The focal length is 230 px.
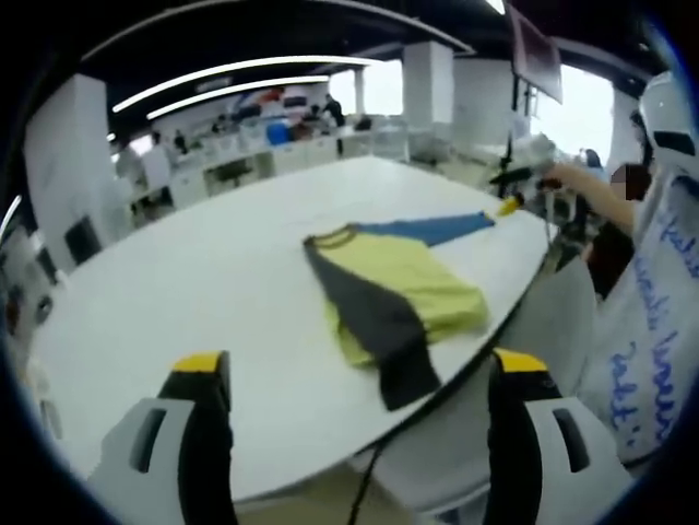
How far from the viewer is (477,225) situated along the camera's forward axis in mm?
644

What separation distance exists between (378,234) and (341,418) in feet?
1.490

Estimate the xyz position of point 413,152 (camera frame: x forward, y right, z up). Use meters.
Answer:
(3.472, 0.920, 1.713)

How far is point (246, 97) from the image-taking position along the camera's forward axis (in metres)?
4.826

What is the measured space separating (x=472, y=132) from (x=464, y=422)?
212.29 inches

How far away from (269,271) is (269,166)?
7.857ft

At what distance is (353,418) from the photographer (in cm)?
25.2

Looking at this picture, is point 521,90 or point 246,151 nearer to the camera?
point 246,151

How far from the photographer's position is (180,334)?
34.7 centimetres

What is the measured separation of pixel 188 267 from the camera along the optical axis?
1.721 feet

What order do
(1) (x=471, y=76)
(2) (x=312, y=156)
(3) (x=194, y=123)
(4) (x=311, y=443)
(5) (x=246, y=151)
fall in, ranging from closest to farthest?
(4) (x=311, y=443), (5) (x=246, y=151), (2) (x=312, y=156), (1) (x=471, y=76), (3) (x=194, y=123)

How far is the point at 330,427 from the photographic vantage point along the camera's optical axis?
241 millimetres

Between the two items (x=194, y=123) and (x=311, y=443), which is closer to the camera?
(x=311, y=443)

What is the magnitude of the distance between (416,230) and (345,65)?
6907mm

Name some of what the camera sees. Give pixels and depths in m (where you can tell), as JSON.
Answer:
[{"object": "dark grey sleeve", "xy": [377, 323], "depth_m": 0.347}, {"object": "white table", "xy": [197, 284], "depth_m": 0.466}, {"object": "blue sleeve", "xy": [431, 229], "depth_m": 0.628}, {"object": "cable", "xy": [366, 481]}]

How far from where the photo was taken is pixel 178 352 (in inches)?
12.33

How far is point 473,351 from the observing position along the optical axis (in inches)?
12.64

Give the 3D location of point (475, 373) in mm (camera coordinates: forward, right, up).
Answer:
(292, 182, -179)
